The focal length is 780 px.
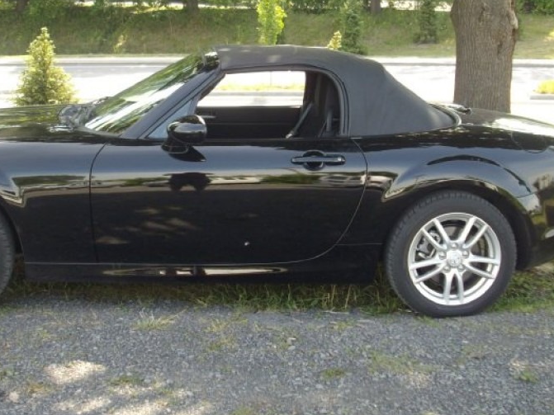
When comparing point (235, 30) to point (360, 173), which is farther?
point (235, 30)

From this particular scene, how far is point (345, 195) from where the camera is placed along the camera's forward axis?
4.31 meters

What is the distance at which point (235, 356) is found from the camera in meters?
3.76

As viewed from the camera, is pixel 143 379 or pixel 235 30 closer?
pixel 143 379

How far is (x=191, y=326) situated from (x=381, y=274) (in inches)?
59.6

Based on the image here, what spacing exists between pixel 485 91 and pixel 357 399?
528 centimetres

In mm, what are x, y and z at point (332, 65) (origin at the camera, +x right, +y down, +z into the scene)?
(320, -824, 4534)

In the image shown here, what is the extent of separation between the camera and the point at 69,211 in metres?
4.18

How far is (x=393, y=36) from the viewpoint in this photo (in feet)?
121

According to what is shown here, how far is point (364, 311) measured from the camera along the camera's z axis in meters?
4.56

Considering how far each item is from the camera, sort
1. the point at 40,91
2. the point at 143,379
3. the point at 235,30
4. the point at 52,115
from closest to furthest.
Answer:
the point at 143,379 < the point at 52,115 < the point at 40,91 < the point at 235,30

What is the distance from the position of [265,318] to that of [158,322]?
1.93ft

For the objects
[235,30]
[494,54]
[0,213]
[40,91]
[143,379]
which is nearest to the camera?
[143,379]

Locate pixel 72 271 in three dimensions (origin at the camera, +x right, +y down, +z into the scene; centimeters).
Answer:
(-113, 36, 427)

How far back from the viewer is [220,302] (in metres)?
4.60

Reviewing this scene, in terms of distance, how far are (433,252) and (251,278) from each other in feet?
3.38

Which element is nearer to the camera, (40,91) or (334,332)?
(334,332)

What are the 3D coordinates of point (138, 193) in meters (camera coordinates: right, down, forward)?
(-0.75, -0.08, 4.18)

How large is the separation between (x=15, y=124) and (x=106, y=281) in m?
1.24

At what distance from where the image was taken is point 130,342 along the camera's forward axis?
3.87 meters

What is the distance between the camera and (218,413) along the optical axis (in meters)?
3.19

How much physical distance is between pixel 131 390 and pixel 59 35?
39053mm

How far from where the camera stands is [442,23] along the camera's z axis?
37.0m
